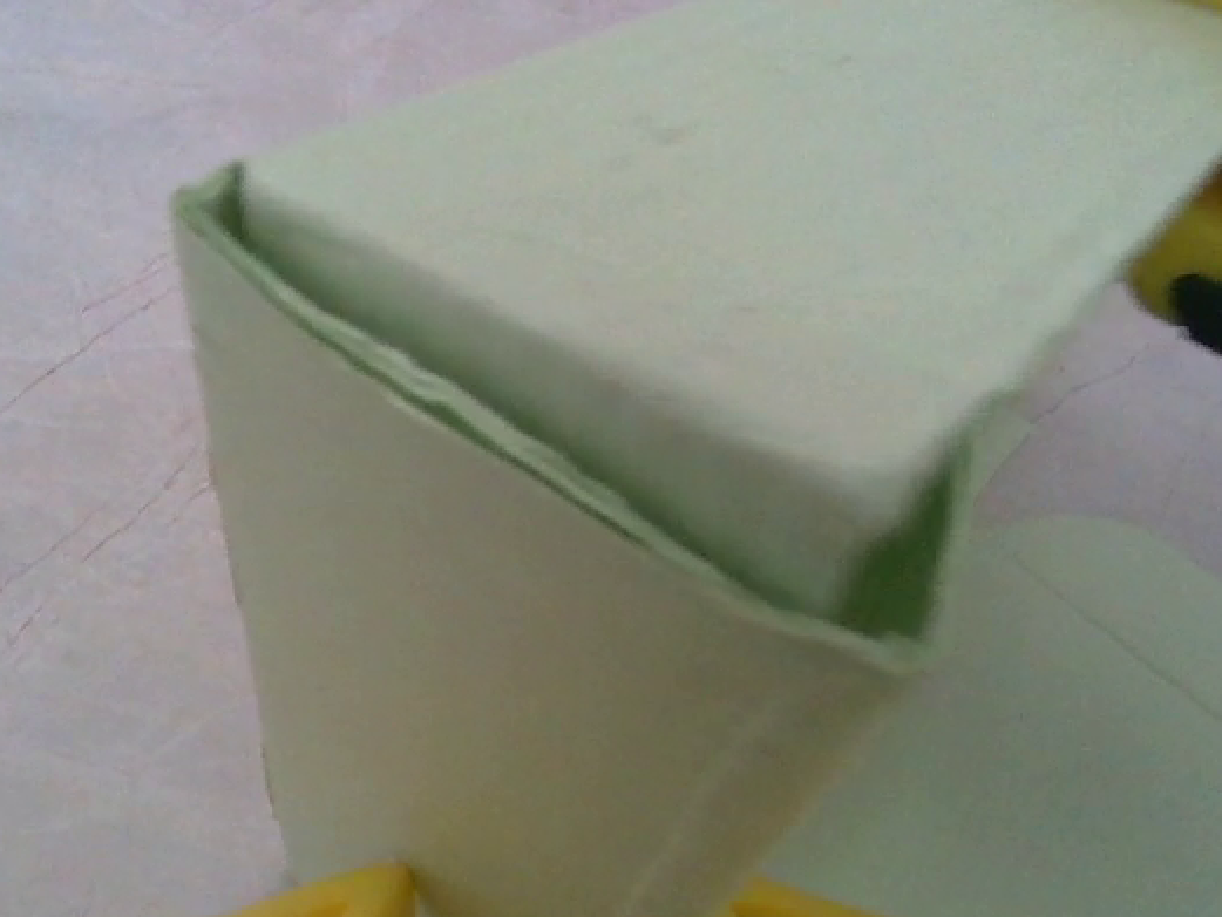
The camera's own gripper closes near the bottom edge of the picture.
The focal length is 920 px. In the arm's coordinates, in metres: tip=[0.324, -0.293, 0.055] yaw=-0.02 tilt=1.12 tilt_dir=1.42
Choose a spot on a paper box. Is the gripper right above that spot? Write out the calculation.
Paper box: pixel (606, 350)
Where the gripper would land: (536, 914)
Offset right in the image ≈ -0.012 m, after correcting for the viewing angle (in raw pixels, the point is right of the landing spot)
Offset up in the image ≈ 0.009 m
Image right, in the arm's axes = (cos(yaw), sin(yaw)) = (cos(-0.02), sin(-0.02)) = (1.000, -0.020)
Image up, in the arm's axes = (-sin(yaw), cos(yaw)) = (0.020, 1.000)
Move = offset right * image right + offset up * image up = -0.012 * (1.000, -0.020) + 0.009 * (0.020, 1.000) = (-0.012, 0.009) m
Target = tip + move = (0.324, -0.293) + (-0.012, 0.009) = (0.312, -0.284) m
Distance to move = sqrt((-0.012)^2 + 0.009^2) = 0.015 m
Lined up (within 0.02 m)? 0.015 < 0.02, so yes
